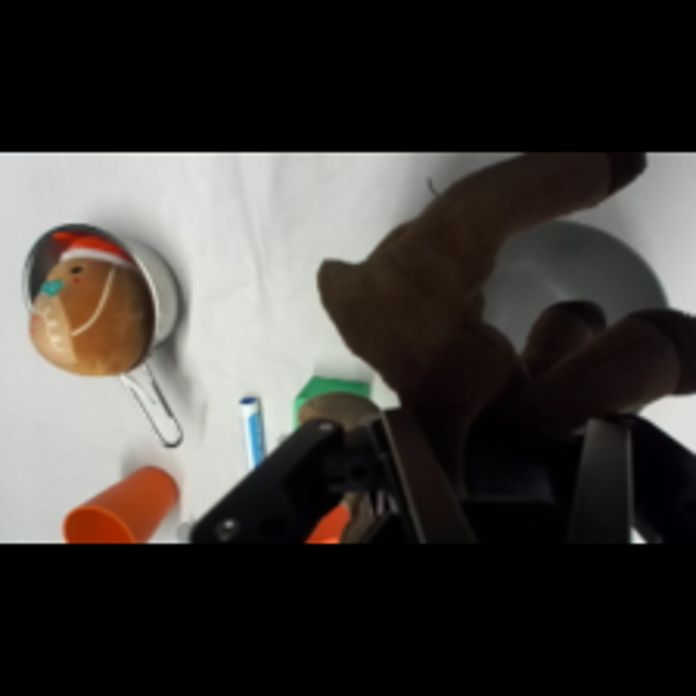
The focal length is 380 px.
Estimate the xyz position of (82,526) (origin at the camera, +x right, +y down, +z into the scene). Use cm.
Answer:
(-27.0, 17.7, 38.0)

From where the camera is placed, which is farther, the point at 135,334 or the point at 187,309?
the point at 187,309

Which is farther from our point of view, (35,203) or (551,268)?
(35,203)

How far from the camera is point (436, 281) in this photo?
125 millimetres

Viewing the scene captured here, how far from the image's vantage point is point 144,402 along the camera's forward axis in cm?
40.6

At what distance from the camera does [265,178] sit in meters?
0.319

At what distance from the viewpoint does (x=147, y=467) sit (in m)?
0.430

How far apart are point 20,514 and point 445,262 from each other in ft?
2.109

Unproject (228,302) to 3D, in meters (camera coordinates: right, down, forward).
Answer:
(-0.115, -0.047, 0.357)

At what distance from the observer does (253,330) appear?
36.1cm

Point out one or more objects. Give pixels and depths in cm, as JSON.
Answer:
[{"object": "deer", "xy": [452, 302], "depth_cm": 12.5}, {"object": "grey bowl", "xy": [598, 278], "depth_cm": 28.1}]

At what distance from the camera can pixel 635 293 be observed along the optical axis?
274 millimetres

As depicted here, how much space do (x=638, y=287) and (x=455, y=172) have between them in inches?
6.25

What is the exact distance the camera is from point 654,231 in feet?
0.922

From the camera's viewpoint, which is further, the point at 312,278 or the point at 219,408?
the point at 219,408

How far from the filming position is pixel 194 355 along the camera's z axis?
0.380 meters

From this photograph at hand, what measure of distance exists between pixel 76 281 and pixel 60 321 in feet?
0.114
